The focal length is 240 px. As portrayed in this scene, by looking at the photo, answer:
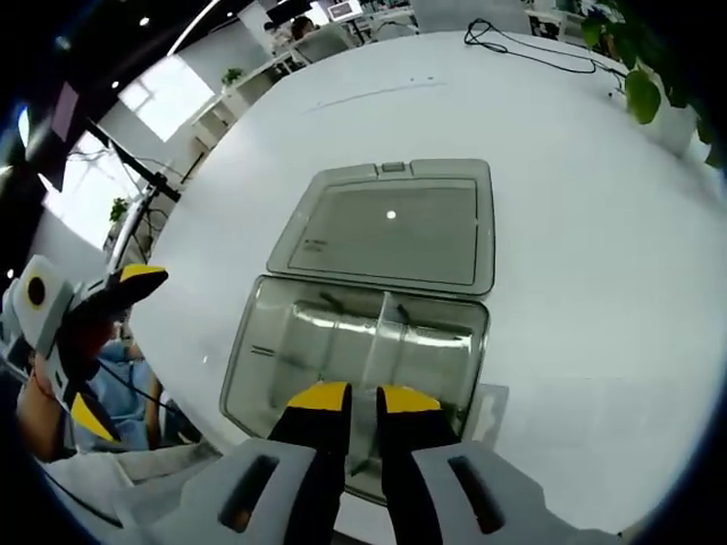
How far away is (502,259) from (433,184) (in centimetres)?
7.9

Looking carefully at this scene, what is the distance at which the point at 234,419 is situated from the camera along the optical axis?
0.133 metres

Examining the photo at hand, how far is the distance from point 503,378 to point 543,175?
0.596 feet

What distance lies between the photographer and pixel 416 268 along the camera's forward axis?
0.146 m

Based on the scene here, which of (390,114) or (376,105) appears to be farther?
(376,105)

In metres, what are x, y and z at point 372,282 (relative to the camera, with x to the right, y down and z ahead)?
(0.005, 0.002, 0.147)

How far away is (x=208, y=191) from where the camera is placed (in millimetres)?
442

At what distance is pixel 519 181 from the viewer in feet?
0.561

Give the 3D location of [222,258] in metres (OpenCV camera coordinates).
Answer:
(-0.197, -0.028, 0.293)

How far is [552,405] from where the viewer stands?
101mm

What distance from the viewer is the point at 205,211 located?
0.396 metres

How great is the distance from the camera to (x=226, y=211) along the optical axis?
0.345 metres

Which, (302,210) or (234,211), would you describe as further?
(234,211)

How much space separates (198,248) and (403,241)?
364mm

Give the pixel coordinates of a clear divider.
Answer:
[379,329]

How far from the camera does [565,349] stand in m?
0.112

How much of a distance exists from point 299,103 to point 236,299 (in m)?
0.496

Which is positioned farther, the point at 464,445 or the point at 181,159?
the point at 181,159
